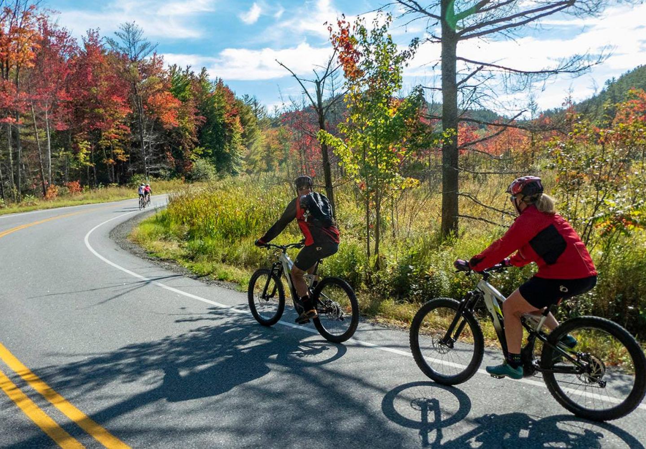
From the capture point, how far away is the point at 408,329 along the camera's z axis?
6207 mm

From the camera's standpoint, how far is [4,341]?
5.94m

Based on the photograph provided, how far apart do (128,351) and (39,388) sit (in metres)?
1.10

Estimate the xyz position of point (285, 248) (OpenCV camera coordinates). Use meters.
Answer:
(-0.54, 0.34, 6.20)

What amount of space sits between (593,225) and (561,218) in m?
3.73

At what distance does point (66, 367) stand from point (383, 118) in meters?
5.95

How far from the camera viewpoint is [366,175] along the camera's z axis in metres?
8.17

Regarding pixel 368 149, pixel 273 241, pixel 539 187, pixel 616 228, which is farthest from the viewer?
pixel 273 241

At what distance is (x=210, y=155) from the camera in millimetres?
52062

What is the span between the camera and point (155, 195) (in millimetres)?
36969

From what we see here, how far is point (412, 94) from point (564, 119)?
3223 millimetres

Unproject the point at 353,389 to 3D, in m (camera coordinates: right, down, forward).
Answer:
(0.30, 1.64, 4.29)

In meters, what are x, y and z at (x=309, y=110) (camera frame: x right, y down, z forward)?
(-0.45, -3.84, 14.58)

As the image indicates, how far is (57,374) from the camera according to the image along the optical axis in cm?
482

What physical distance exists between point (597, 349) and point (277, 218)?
10.6 meters

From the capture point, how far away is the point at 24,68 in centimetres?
2897

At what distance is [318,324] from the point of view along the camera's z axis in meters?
5.84

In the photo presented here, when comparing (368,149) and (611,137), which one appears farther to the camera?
(368,149)

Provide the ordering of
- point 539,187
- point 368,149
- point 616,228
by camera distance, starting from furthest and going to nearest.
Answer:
point 368,149
point 616,228
point 539,187

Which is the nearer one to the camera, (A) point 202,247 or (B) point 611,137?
(B) point 611,137

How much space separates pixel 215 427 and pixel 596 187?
6.40 metres

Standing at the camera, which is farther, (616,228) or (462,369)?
(616,228)

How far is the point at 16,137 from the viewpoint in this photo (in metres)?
32.3
